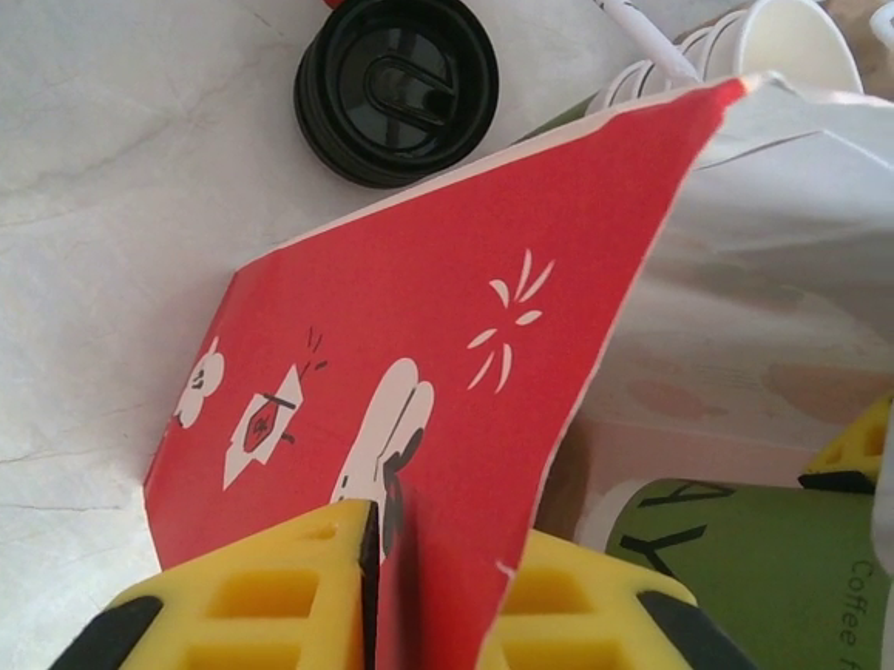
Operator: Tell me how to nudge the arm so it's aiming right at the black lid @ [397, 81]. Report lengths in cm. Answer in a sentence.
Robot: For the TCP to aim directly at the black lid @ [397, 81], the required in-plane correction is 0.3cm right and 3.9cm up.
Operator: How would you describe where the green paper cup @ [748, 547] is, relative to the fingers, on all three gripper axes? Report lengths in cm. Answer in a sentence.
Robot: I can touch the green paper cup @ [748, 547] with my fingertips by moving 9.6cm right, 5.9cm down and 4.9cm forward.
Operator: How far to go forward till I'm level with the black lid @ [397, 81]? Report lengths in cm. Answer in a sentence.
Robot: Ignoring sideways offset, the black lid @ [397, 81] is ahead of the fingertips along the gripper's axis by 24.6cm.
